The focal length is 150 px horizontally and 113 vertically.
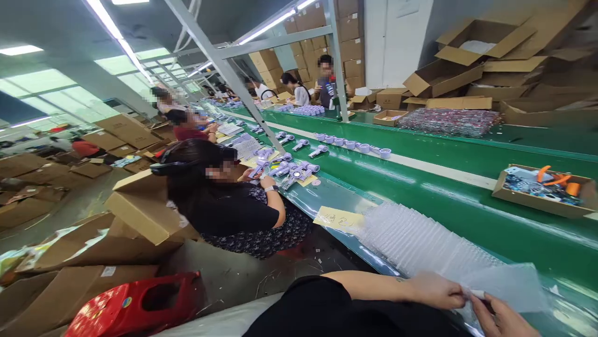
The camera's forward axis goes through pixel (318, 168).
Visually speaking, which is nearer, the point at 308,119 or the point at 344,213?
the point at 344,213

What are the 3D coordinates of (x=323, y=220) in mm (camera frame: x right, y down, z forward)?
(21, 305, 651)

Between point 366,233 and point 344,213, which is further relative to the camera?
point 344,213

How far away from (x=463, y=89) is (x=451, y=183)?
98.21 inches

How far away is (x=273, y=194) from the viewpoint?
30.02 inches

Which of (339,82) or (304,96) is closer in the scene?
(339,82)

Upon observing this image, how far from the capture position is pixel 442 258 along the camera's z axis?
0.440m

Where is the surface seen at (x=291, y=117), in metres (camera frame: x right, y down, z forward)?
(-0.428, -1.052, 2.279)

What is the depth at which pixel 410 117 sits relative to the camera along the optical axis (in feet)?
3.604

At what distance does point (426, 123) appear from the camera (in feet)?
3.273

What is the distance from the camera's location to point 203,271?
50.26 inches

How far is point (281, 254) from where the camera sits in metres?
1.180

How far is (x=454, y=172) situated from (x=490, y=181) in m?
0.134

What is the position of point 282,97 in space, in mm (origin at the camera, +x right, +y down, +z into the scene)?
(-686, -1794, 2796)

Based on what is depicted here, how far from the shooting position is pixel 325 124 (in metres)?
1.618

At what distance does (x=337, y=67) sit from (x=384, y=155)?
2.879 ft

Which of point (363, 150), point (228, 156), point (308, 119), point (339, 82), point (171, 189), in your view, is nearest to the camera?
point (171, 189)

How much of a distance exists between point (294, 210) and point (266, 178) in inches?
12.11

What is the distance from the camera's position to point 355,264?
1092 millimetres

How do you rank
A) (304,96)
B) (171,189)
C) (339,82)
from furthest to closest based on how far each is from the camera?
(304,96) → (339,82) → (171,189)

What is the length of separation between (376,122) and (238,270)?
6.670 ft

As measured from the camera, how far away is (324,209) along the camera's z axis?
70.1 cm

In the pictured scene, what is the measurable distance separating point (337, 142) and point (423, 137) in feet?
2.191
